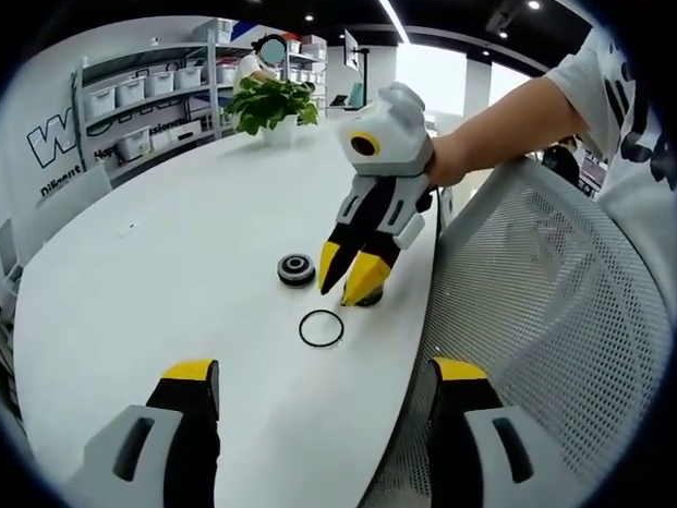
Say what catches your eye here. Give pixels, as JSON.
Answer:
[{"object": "mesh chair", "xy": [534, 319]}, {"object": "ring", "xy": [322, 315]}]

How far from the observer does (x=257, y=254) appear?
30.4 cm

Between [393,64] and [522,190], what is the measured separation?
17.985 ft

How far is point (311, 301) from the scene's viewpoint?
0.24 m

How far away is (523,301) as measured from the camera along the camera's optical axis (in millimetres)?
149

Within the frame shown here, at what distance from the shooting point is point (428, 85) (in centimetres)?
372.4

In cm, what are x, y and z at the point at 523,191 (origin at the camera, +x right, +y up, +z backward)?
(22.1, 7.6, -20.2)

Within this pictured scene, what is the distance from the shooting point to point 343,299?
7.58 inches

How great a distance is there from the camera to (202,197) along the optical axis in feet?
1.49

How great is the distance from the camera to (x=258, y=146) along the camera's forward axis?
838 millimetres

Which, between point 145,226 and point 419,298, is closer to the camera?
point 419,298

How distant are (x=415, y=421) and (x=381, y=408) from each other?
3.6 centimetres

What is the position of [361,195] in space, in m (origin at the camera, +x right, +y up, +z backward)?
(0.023, 0.059, -0.229)

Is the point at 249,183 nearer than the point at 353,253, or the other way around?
the point at 353,253

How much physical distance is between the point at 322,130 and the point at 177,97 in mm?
1901

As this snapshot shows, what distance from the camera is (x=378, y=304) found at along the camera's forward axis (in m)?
0.24

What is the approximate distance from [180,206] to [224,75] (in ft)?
8.15

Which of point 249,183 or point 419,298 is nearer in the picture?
point 419,298
